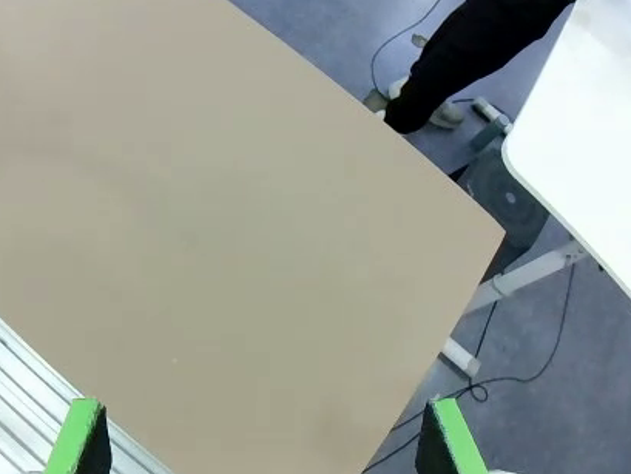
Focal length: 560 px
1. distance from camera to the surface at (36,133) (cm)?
Its depth is about 68.1 centimetres.
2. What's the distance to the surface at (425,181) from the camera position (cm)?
Roughly 86.2 centimetres from the viewpoint.
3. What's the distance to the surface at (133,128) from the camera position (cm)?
Somewhere near 73.0 centimetres.
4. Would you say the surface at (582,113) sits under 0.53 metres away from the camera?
no
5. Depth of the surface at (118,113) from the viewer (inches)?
I'd say 28.8 inches.
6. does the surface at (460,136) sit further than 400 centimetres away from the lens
no
